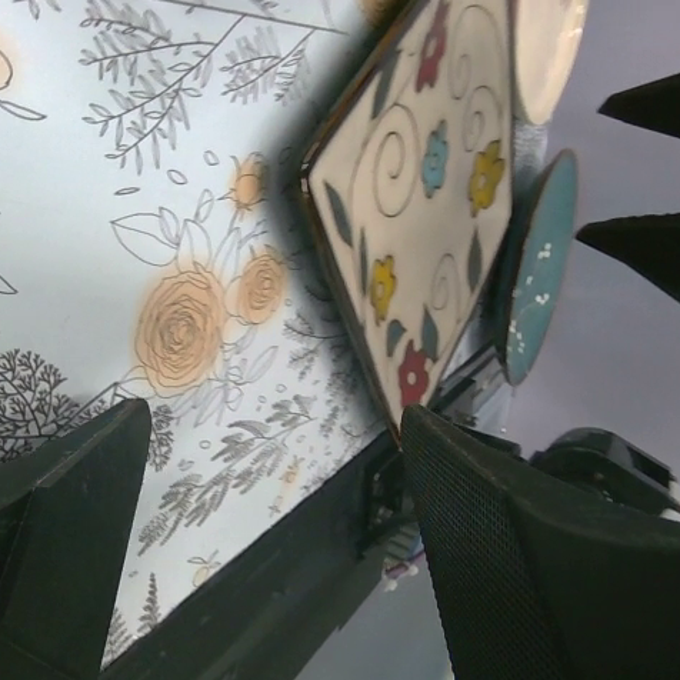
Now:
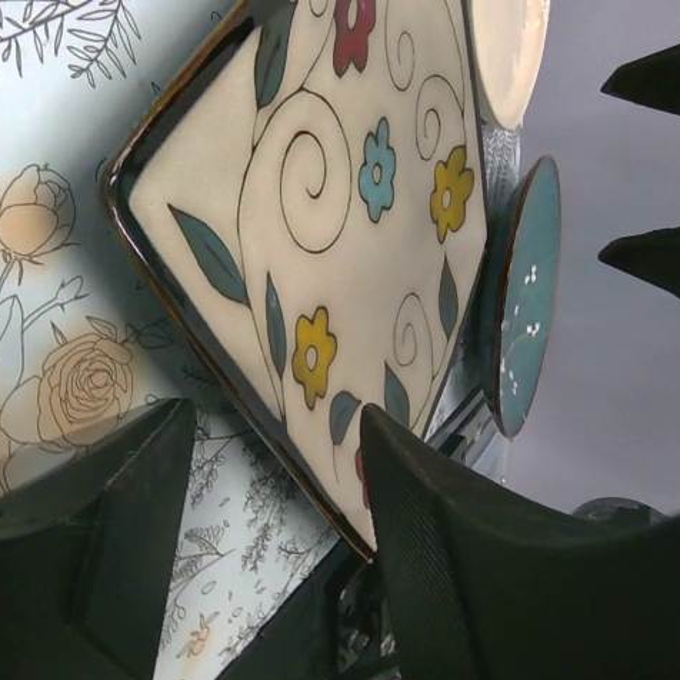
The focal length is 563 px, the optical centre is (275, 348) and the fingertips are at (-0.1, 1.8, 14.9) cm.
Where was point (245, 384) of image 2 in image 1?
[348, 299]
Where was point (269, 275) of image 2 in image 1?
[363, 229]
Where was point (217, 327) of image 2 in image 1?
[339, 260]
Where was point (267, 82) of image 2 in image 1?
[379, 102]
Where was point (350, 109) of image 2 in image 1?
[422, 115]
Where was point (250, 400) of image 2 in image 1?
[349, 310]
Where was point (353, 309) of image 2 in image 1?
[408, 260]
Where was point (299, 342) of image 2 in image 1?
[374, 277]
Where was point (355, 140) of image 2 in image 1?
[422, 137]
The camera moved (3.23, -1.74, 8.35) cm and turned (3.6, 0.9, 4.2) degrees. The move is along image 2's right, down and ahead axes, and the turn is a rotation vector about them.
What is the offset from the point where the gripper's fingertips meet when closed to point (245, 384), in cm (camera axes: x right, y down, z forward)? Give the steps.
In image 1: (348, 299)
Lens distortion: small
Corrected for the turn = (348, 299) rotated by (-3.6, -0.9, -4.2) degrees = (336, 330)
Shift in x = 336 - 245 = 91 px
Pixels from centre = 336 - 275 = 61 px
Depth = (focal length * move right - pixels from centre * move ahead) / shift = (563 * 3.23 - 61 * 8.35) / 91 = (1818.49 - 509.35) / 91 = 1309.14 / 91 = 14.4 cm
Right of the camera = (x - centre x) * depth / focal length = (245 - 275) * 14.4 / 563 = -0.8 cm
Down from the camera = (y - centre y) * depth / focal length = (384 - 348) * 14.4 / 563 = 0.9 cm
From the fingertips = (right, down, depth) - fingertips = (-0.8, 0.9, 14.4) - (-0.1, 1.8, 14.9) = (-0.7, -0.9, -0.5) cm
If I closed now, would that point be between the fingertips? yes
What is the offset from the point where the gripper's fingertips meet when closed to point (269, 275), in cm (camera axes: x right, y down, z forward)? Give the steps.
In image 1: (363, 229)
Lens distortion: small
Corrected for the turn = (363, 229) rotated by (-3.6, -0.9, -4.2) degrees = (345, 260)
Shift in x = 345 - 269 = 76 px
Pixels from centre = 345 - 275 = 70 px
Depth = (focal length * move right - pixels from centre * move ahead) / shift = (563 * 3.23 - 70 * 8.35) / 76 = (1818.49 - 584.5) / 76 = 1233.99 / 76 = 16.2 cm
Right of the camera = (x - centre x) * depth / focal length = (269 - 275) * 16.2 / 563 = -0.2 cm
Down from the camera = (y - centre y) * depth / focal length = (275 - 348) * 16.2 / 563 = -2.1 cm
From the fingertips = (right, down, depth) - fingertips = (-0.2, -2.1, 16.2) - (-0.1, 1.8, 14.9) = (-0.1, -3.9, 1.3) cm
If I closed now, would that point be between the fingertips? no
